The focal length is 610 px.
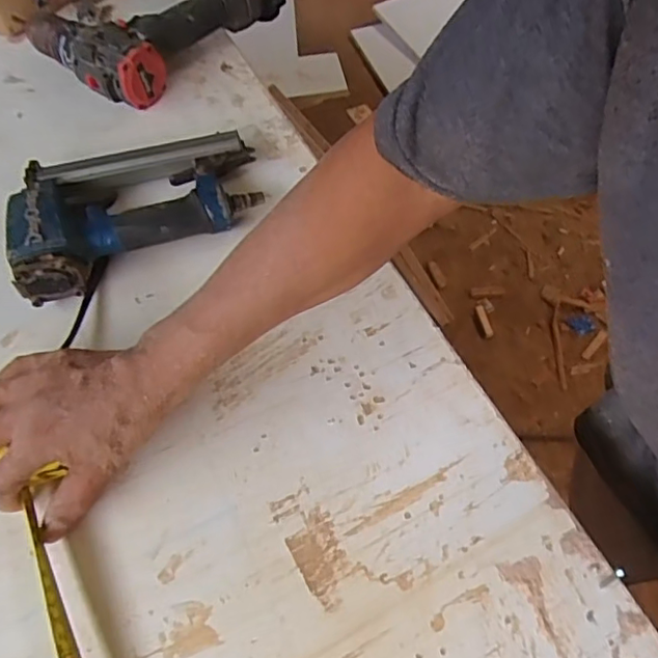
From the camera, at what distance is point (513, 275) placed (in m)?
1.469

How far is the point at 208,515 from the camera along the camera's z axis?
41.5 cm

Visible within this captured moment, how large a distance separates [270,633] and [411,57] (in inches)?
79.62

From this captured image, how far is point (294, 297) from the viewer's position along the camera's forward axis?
15.17 inches

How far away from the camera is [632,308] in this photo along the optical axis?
30.9 centimetres

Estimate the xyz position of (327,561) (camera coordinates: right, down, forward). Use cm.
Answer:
(0.0, 15.0, 39.6)

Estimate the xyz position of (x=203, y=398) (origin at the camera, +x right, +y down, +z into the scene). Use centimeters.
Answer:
(-9.2, 5.1, 46.2)

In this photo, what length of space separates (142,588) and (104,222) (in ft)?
0.911

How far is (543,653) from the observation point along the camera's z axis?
0.363 metres

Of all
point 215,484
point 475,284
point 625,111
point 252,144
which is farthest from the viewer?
point 475,284

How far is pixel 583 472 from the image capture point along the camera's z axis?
2.345ft

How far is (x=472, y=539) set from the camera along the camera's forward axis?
1.309 feet

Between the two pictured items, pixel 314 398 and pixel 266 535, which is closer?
pixel 266 535

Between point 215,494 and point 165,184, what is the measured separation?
11.31 inches

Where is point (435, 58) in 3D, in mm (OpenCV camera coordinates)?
(54, -138, 308)

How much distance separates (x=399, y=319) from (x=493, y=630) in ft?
0.759

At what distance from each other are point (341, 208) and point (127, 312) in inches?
9.06

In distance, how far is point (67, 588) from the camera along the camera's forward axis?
395 mm

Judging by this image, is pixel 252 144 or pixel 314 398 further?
pixel 252 144

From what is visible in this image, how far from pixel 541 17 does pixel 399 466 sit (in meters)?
0.291

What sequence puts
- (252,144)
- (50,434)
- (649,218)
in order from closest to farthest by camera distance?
1. (649,218)
2. (50,434)
3. (252,144)

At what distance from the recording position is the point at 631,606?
1.226 feet

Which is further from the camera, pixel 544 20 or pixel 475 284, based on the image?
pixel 475 284
